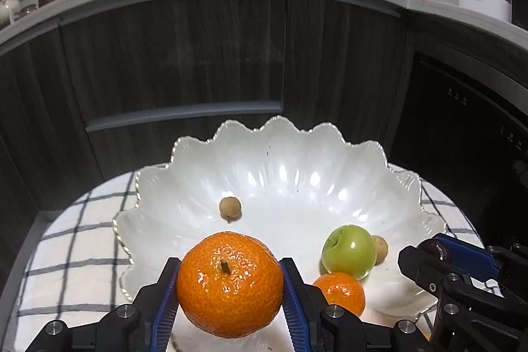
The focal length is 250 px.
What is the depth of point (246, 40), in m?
0.54
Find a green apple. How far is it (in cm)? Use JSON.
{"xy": [350, 249], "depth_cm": 18.2}
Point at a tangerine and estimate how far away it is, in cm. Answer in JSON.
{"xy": [229, 282], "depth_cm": 9.0}
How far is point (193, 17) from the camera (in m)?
0.49
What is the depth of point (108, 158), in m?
0.74
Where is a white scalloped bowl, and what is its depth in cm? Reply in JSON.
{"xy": [299, 184], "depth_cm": 29.7}
